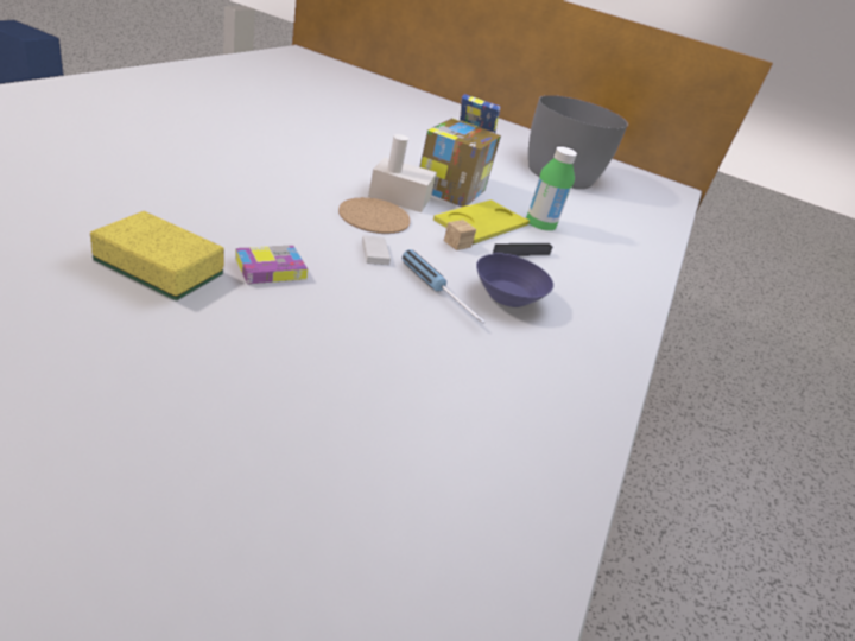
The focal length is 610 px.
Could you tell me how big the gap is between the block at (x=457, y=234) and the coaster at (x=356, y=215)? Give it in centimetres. Approximately 5.3 cm.
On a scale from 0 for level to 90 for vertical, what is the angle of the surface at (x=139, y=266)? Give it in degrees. Approximately 90 deg.
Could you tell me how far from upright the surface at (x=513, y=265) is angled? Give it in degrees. Approximately 34 deg.
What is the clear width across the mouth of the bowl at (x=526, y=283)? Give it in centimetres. Approximately 9.5 cm.
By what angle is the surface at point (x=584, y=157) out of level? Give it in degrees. Approximately 84 deg.
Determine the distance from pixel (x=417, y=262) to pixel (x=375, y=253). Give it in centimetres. Approximately 5.4 cm.
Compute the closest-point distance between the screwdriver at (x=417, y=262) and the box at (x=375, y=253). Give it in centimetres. Approximately 1.5 cm.
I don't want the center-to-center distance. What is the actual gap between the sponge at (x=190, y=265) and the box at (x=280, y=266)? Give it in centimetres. Approximately 1.9 cm.
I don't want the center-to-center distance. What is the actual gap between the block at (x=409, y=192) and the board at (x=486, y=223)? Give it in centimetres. Approximately 2.4 cm.
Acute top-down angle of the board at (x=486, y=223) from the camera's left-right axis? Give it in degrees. Approximately 47 deg.
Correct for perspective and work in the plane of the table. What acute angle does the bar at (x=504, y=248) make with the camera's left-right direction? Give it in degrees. Approximately 23 deg.
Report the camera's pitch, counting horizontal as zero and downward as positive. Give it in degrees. Approximately 34 deg.
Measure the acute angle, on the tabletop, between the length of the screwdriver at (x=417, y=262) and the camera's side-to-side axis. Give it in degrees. Approximately 53 deg.
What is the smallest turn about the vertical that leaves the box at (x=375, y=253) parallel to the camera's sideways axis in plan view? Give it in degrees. Approximately 79 deg.
